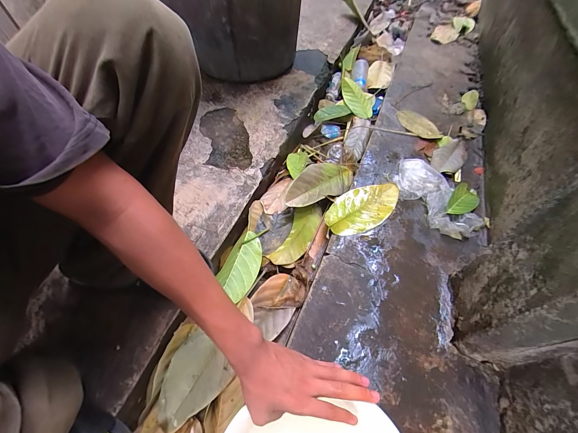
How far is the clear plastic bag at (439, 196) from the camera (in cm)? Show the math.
Edge pixels: (398, 164), (473, 235)
Real span ≈ 24.8 cm
Span in the image = sqrt((473 - 398)^2 + (235 - 164)^2) = 103 px
Focal length ≈ 270 px
Depth = focal length * real span / span in the image = 270 * 24.8 / 103 = 65.0 cm
